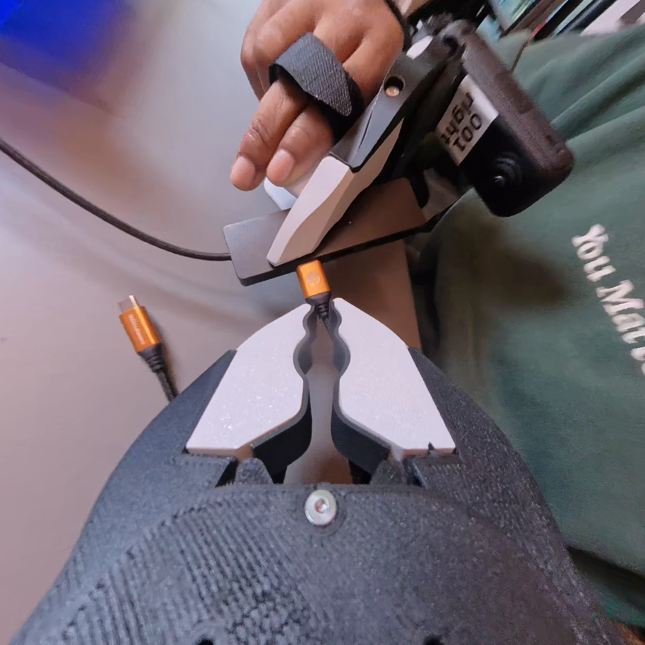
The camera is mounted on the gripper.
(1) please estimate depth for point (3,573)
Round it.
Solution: 4 in.
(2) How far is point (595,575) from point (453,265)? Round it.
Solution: 9 in.
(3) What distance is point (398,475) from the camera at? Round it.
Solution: 2 in.
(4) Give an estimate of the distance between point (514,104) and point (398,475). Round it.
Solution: 8 in.
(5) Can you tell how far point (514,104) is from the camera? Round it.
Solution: 6 in.
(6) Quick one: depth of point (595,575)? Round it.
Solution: 7 in.
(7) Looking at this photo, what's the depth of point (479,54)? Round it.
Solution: 6 in.
